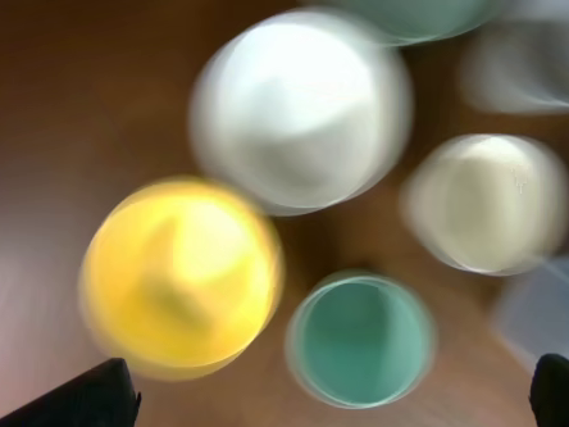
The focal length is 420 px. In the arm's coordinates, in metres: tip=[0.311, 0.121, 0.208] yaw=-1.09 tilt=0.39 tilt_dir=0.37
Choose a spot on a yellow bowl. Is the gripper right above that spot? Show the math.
Yellow bowl: at (181, 271)
Spot straight below the gripper: (323, 255)
Offset right in the picture ≈ -0.105 m
Offset up in the picture ≈ -0.012 m
Picture right, in the arm's axes = (cos(yaw), sin(yaw)) = (cos(-1.09), sin(-1.09)) = (0.462, -0.887)
Picture up, in the arm's axes = (-sin(yaw), cos(yaw)) = (0.887, 0.462)
Move = offset right × picture right + offset up × picture up = -0.105 × (0.462, -0.887) + (-0.012) × (0.887, 0.462) = (-0.059, 0.088) m
New position = tip + move = (0.311, 0.121) + (-0.059, 0.088) = (0.252, 0.209) m
Length of the move = √((-0.059)² + 0.088²) = 0.106 m
Lined up (within 0.02 m)? 0.106 ≥ 0.02, so no
